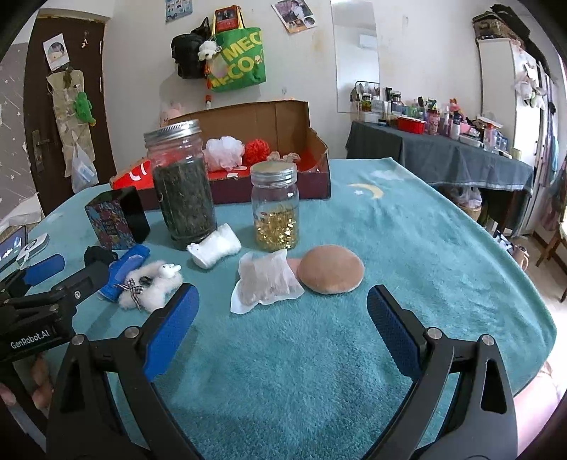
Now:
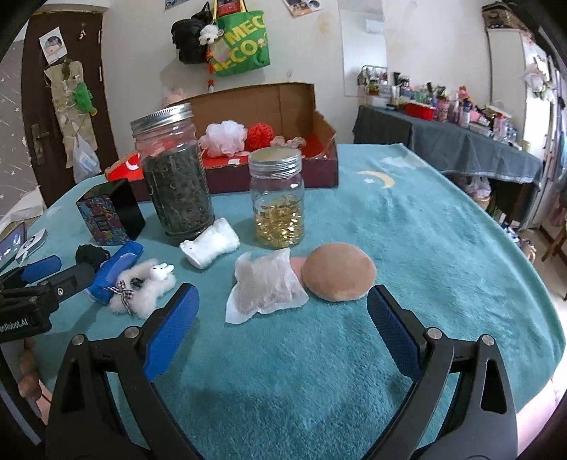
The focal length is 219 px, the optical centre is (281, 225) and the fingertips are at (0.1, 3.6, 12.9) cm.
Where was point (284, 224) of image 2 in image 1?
[281, 228]
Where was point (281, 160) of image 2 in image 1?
[279, 172]
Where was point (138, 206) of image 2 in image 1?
[144, 214]
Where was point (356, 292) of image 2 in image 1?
[346, 286]
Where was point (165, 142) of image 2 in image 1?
[174, 154]
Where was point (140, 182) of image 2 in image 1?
[149, 190]
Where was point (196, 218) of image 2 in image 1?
[201, 224]
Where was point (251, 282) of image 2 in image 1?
[253, 277]
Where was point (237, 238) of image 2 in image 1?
[239, 242]
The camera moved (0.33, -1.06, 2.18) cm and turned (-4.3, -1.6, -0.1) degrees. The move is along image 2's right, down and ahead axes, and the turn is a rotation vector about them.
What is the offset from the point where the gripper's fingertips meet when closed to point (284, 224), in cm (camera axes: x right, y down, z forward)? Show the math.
In image 1: (281, 228)
Lens distortion: small
With the camera's turn undone = (281, 228) rotated by (4.3, 1.6, 0.1) degrees = (287, 212)
Disparity in y = 212 - 224 = -12 px
Pixels from centre = 212 - 225 = -13 px
Depth = (focal length · move down - pixels from centre · move ahead) / disparity = (219 · (-1.06) - (-13) · 2.18) / (-12) = (-232.14 - (-28.34)) / (-12) = -203.8 / (-12) = 17.0 cm
Right of the camera = (x - centre x) · depth / focal length = (284 - 281) · 17.0 / 219 = 0.2 cm
Down from the camera = (y - centre y) · depth / focal length = (224 - 225) · 17.0 / 219 = -0.1 cm
Offset = (right, down, depth) - fingertips = (0.2, -0.1, 17.0) - (0.1, 3.6, 12.9) = (0.1, -3.7, 4.1) cm
Between the fingers? no
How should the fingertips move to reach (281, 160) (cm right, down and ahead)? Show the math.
In image 1: (279, 172)
Lens distortion: small
With the camera's turn undone = (279, 172) rotated by (4.3, 1.6, 0.1) degrees = (285, 154)
Disparity in y = 154 - 160 = -6 px, too small to triangulate
Depth ≈ 14.8 cm
Right of the camera = (x - centre x) · depth / focal length = (281 - 281) · 14.8 / 219 = 0.0 cm
Down from the camera = (y - centre y) · depth / focal length = (160 - 225) · 14.8 / 219 = -4.4 cm
Offset = (right, down, depth) - fingertips = (0.0, -4.4, 14.8) - (0.1, 3.6, 12.9) = (-0.1, -8.0, 1.9) cm
Between the fingers? no
